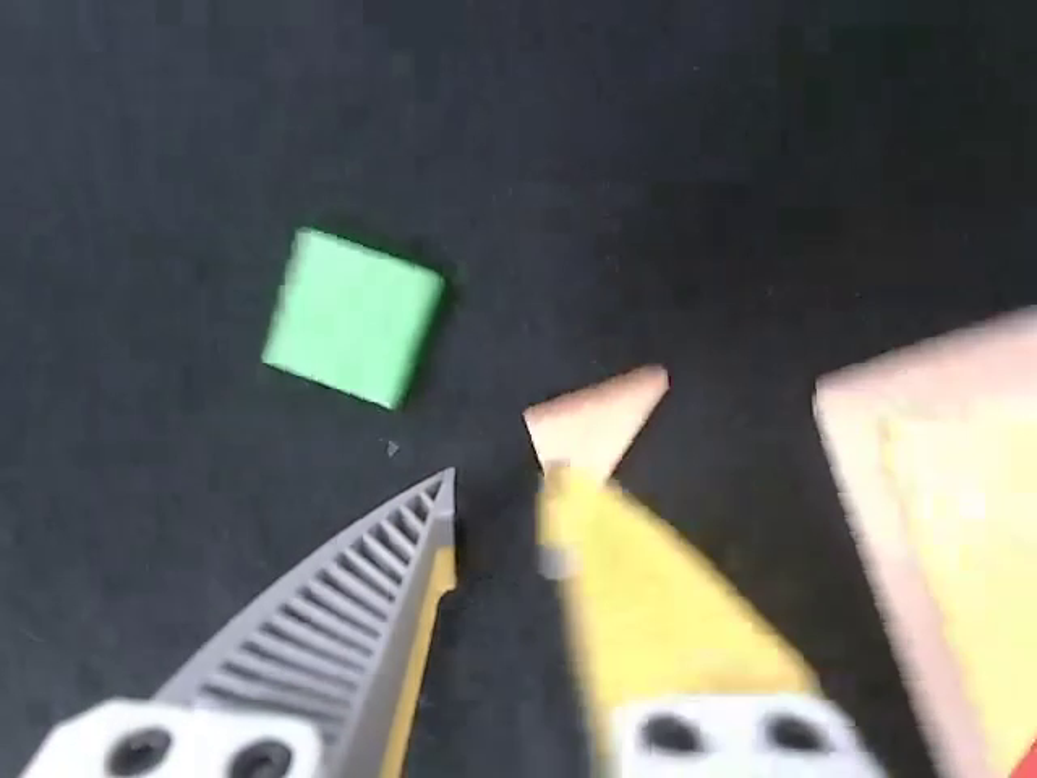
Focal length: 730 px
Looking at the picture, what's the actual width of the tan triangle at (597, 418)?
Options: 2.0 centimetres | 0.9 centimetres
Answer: 2.0 centimetres
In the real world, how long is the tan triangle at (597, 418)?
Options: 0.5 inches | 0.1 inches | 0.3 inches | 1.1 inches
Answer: 1.1 inches
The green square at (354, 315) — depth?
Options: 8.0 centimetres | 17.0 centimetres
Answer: 17.0 centimetres
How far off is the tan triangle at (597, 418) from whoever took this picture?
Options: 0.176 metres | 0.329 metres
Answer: 0.176 metres
